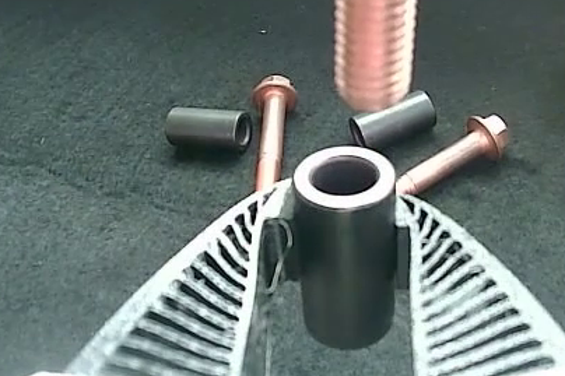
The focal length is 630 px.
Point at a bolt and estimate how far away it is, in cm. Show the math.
Position in the image: (488, 133)
Edges: (409, 170), (506, 128)
Size in the image = √((506 - 409)² + (170 - 128)²) = 106 px
Physical size ≈ 4.2 cm
Distance = focal length × physical size / size in the image = 630 × 4.2 / 106 = 25.0 cm
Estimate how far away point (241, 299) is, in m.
0.095
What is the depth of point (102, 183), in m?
0.280
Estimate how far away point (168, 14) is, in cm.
38.8
